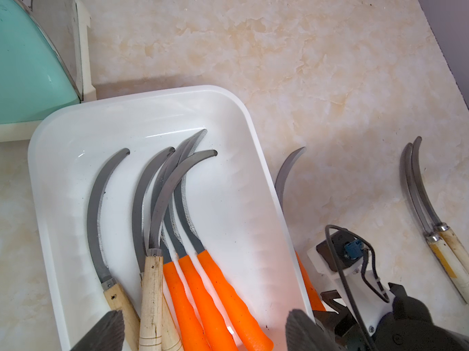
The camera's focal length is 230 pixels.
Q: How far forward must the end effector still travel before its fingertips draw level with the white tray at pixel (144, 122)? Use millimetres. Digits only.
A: 237
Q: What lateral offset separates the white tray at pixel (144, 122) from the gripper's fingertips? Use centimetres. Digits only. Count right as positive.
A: -7
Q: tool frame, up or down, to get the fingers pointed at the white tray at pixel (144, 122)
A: up
